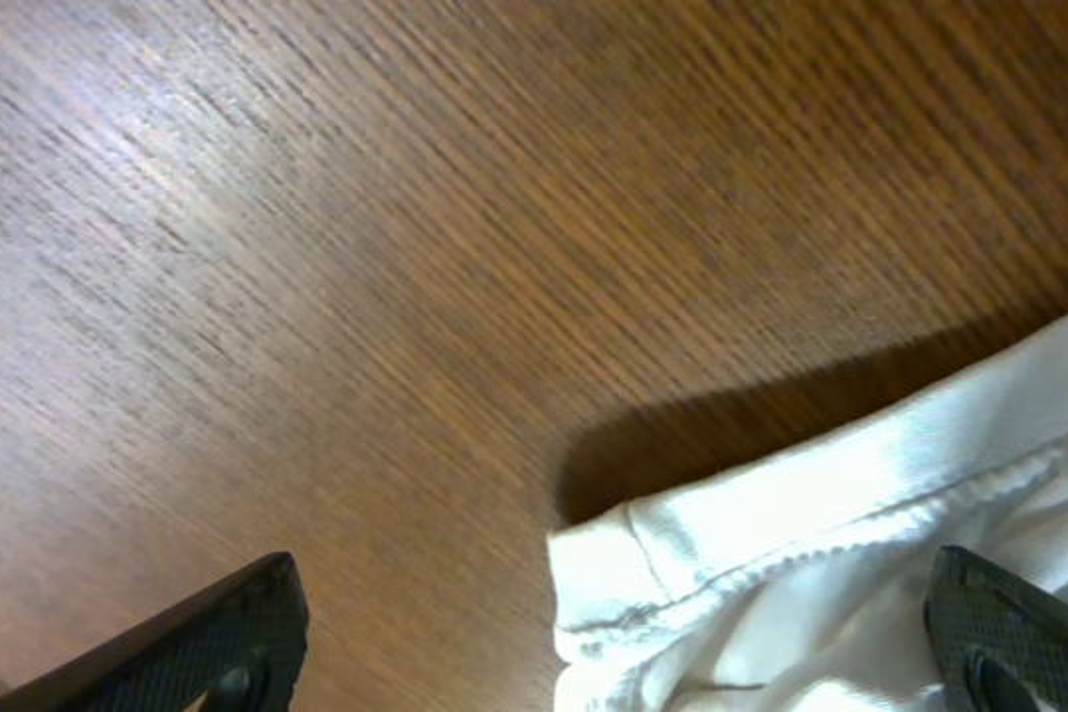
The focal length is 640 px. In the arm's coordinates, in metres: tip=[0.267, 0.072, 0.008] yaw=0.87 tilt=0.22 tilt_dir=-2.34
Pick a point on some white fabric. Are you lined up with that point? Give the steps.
White fabric: at (1061, 461)
Going straight down, the gripper lands at: (634, 523)
Gap right in the picture ~ 0.059 m
Gap up in the picture ~ 0.023 m
Picture right, in the arm's axes = (cos(yaw), sin(yaw)) = (cos(0.87), sin(0.87)) = (0.645, 0.764)
Picture up, in the arm's axes = (-sin(yaw), cos(yaw)) = (-0.764, 0.645)
Move = gap right * picture right + gap up * picture up = 0.059 * (0.645, 0.764) + 0.023 * (-0.764, 0.645) = (0.020, 0.060) m
Goal = tip + move = (0.267, 0.072) + (0.020, 0.060) = (0.287, 0.132) m
Distance to move = sqrt(0.020**2 + 0.060**2) = 0.063 m
Lined up (within 0.02 m)? 0.063 >= 0.02, so no
